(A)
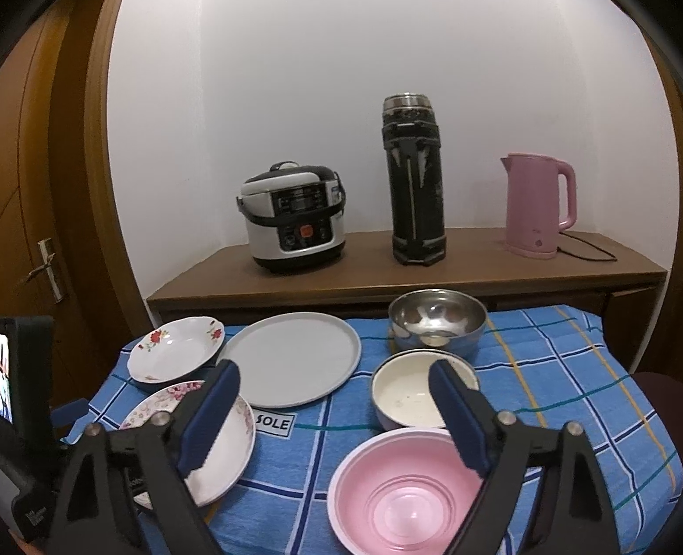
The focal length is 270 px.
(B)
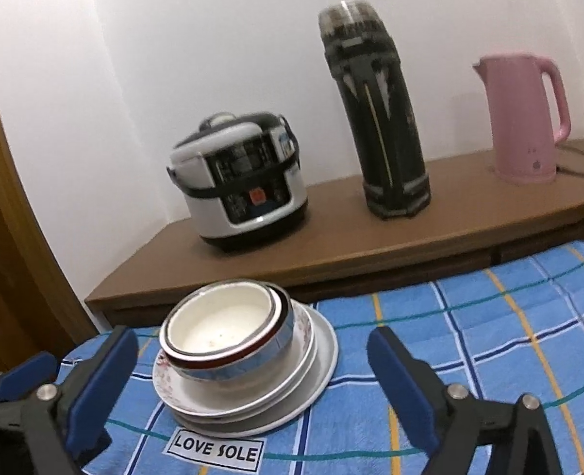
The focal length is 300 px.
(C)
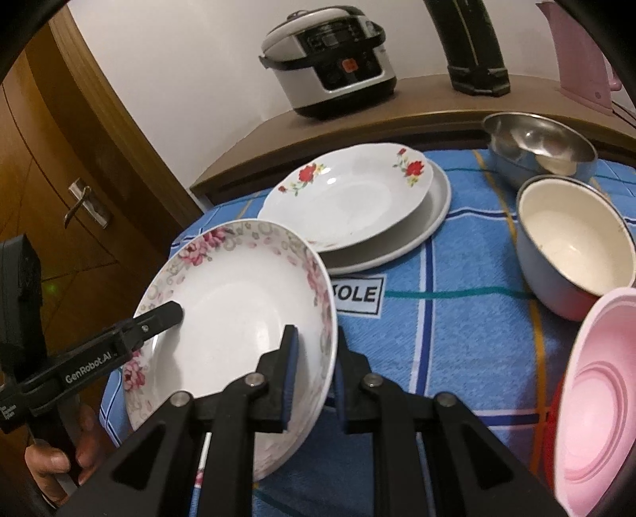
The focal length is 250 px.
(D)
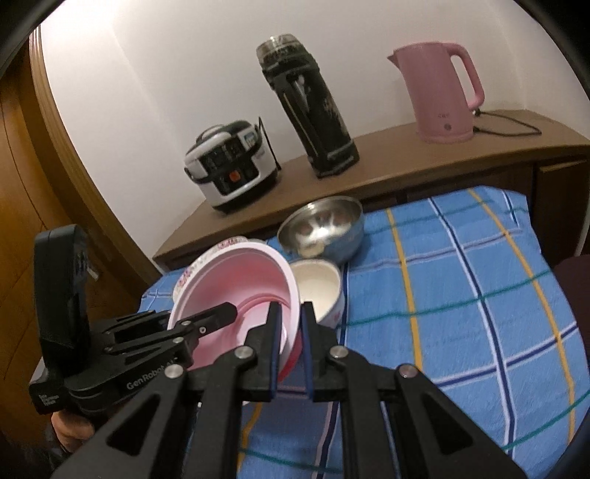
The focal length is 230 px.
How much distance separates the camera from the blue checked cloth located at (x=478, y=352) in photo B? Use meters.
Seen from the camera, the blue checked cloth located at (x=478, y=352) in photo B lies at a depth of 0.230 metres.

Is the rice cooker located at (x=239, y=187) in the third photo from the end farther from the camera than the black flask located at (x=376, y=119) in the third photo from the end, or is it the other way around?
Of the rice cooker located at (x=239, y=187) in the third photo from the end and the black flask located at (x=376, y=119) in the third photo from the end, the camera is farther from the rice cooker.

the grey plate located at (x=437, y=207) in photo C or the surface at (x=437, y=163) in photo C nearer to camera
Of the two, the grey plate located at (x=437, y=207) in photo C and the surface at (x=437, y=163) in photo C, the one nearest the camera is the grey plate located at (x=437, y=207) in photo C.

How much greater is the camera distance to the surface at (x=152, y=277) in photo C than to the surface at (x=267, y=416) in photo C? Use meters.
The surface at (x=152, y=277) in photo C is farther from the camera than the surface at (x=267, y=416) in photo C by 0.506 metres.

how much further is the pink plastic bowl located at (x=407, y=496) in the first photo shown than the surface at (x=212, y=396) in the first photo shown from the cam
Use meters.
The additional distance from the camera to the pink plastic bowl located at (x=407, y=496) in the first photo shown, beyond the surface at (x=212, y=396) in the first photo shown, is 0.077 metres.

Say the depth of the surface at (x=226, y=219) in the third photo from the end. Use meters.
The surface at (x=226, y=219) in the third photo from the end sits 0.446 metres from the camera.

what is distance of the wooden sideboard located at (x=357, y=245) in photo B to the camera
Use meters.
The z-distance from the camera to the wooden sideboard located at (x=357, y=245) in photo B is 0.394 metres.

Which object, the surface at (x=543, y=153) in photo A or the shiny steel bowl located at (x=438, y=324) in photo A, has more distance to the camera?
Of the surface at (x=543, y=153) in photo A and the shiny steel bowl located at (x=438, y=324) in photo A, the one farther from the camera is the surface at (x=543, y=153) in photo A.

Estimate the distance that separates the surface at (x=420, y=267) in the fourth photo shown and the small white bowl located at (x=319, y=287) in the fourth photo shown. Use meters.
A string stretched from the surface at (x=420, y=267) in the fourth photo shown to the small white bowl located at (x=319, y=287) in the fourth photo shown would measure 0.127 metres.

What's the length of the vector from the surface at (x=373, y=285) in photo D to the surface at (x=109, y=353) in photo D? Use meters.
A straight line from the surface at (x=373, y=285) in photo D to the surface at (x=109, y=353) in photo D would be 0.263 metres long.

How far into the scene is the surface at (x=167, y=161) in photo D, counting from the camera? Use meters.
The scene depth at the surface at (x=167, y=161) in photo D is 0.753 metres.

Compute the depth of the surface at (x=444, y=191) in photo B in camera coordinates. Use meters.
The surface at (x=444, y=191) in photo B has a depth from the camera of 0.480 metres.

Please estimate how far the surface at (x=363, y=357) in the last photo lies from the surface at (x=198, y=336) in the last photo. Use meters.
The distance of the surface at (x=363, y=357) in the last photo from the surface at (x=198, y=336) in the last photo is about 0.107 metres.

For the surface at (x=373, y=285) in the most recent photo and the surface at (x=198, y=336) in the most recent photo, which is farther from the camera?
Of the pair the surface at (x=373, y=285) in the most recent photo and the surface at (x=198, y=336) in the most recent photo, the one farther out is the surface at (x=373, y=285) in the most recent photo.

